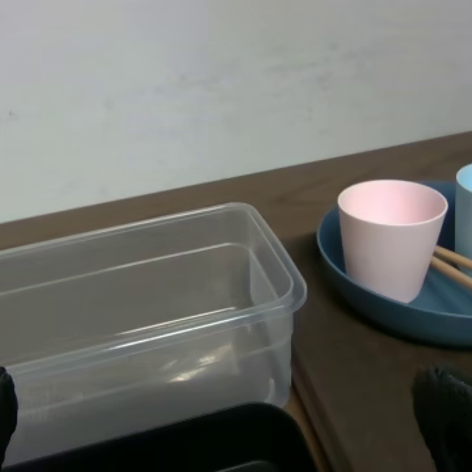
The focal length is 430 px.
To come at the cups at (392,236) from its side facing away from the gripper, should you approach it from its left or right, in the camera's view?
right
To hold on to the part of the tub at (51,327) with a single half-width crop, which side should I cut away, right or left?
right
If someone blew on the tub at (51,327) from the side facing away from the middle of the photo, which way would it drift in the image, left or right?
right
